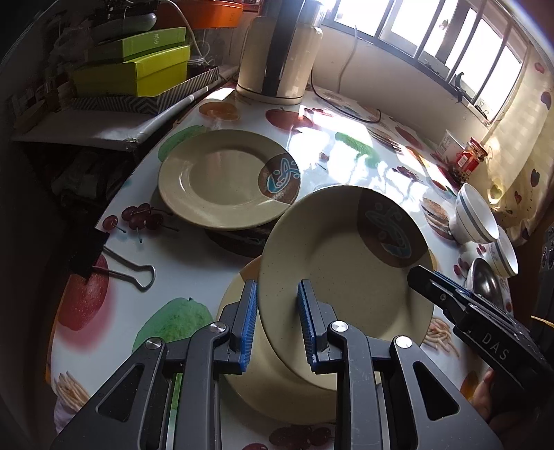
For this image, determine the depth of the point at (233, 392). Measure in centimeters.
The depth is 11.8cm.
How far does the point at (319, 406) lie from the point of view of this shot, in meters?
The camera is 0.114m from the point at (319, 406).
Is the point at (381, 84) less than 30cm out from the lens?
no
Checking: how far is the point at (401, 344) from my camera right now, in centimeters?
6.2cm or so.
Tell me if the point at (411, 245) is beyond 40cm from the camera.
no
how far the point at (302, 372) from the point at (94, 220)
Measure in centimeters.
84.3cm or so.
